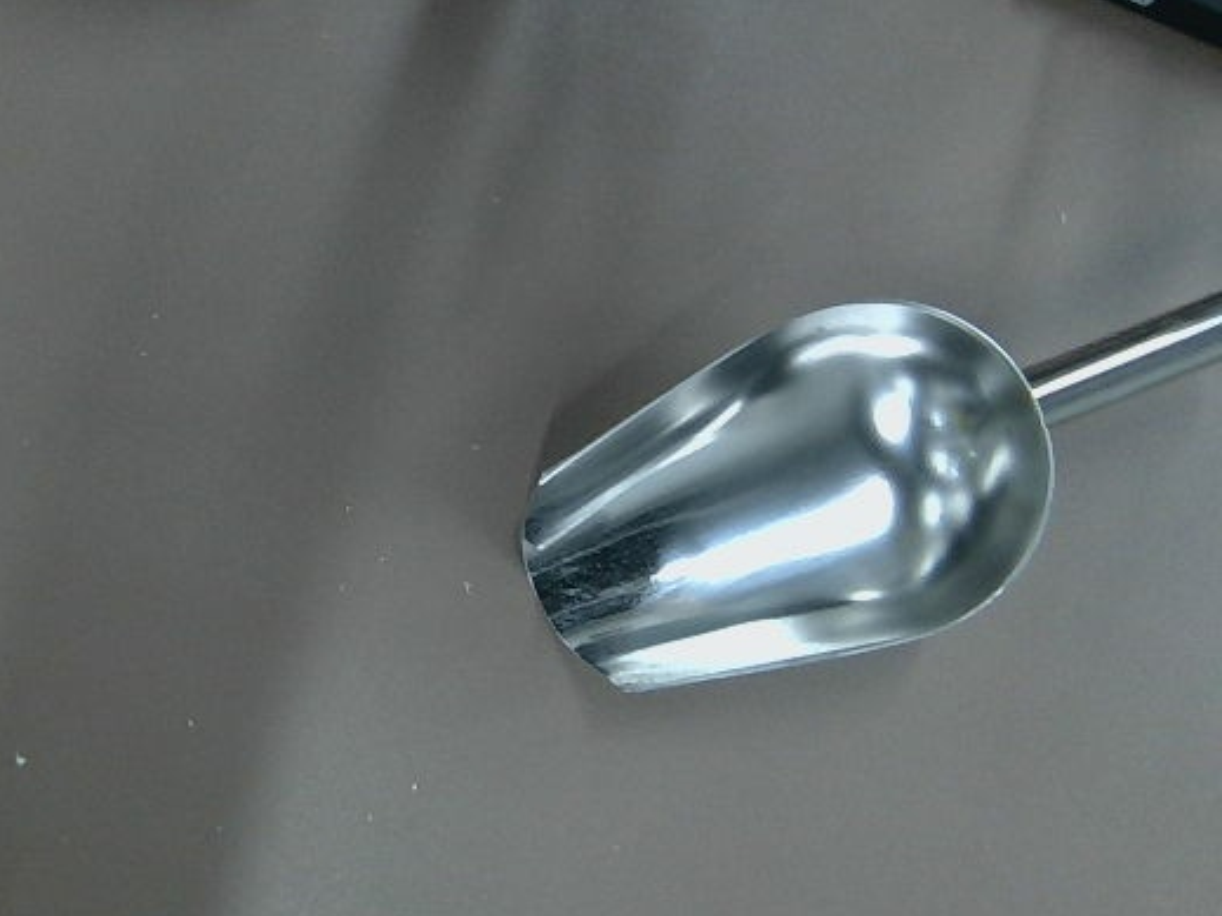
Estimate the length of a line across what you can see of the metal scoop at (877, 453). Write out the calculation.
Real size ≈ 9.9 cm
Endpoints: (848, 305), (914, 637)
Size in the image = sqrt((914 - 848)^2 + (637 - 305)^2) = 338 px
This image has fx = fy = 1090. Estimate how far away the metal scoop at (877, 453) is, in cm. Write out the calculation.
Distance from the camera = focal length * real size / size in the image = 1090 * 9.9 / 338 = 31.9 cm
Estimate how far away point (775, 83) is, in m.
0.347
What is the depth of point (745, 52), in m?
0.346
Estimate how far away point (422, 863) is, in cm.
33.5
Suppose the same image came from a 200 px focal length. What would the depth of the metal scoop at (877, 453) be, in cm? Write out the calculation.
Distance from the camera = focal length * real size / size in the image = 200 * 9.9 / 338 = 5.9 cm
